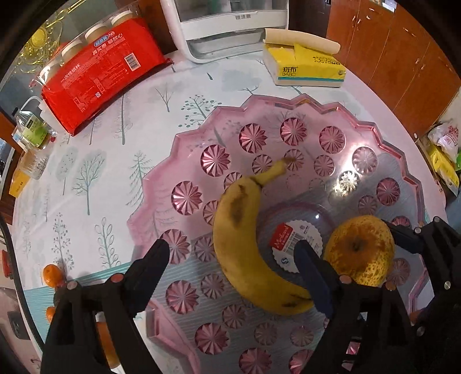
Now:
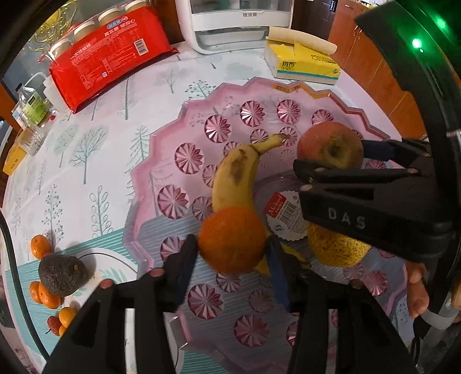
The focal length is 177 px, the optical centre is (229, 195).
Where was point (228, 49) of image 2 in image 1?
[225, 56]
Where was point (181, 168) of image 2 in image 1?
[180, 210]
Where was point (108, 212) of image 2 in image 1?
[114, 245]
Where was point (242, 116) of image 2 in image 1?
[242, 143]
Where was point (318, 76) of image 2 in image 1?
[322, 80]
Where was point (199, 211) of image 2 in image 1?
[202, 252]
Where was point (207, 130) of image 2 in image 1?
[203, 164]
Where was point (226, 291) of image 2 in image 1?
[232, 327]
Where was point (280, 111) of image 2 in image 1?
[284, 131]
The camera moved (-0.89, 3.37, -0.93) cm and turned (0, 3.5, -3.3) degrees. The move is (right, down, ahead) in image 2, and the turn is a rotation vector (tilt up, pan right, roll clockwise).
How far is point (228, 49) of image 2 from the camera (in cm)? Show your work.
Same point in image 1: (225, 56)
Lens distortion: too large to triangulate
Estimated depth ≈ 31.1 cm
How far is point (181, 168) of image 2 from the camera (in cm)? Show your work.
Same point in image 1: (180, 210)
Lens distortion: small
Corrected for the turn = (180, 210) rotated by (0, -3.5, 3.3) degrees = (167, 207)
Disparity in y = 207 − 168 = 39 px
Pixels from centre = 207 − 195 = 12 px
Depth = (focal length × move down − pixels from centre × move ahead) ÷ disparity = (177 × 3.37 − 12 × (-0.93)) ÷ 39 = (596.49 − (-11.16)) ÷ 39 = 607.65 ÷ 39 = 15.6 cm
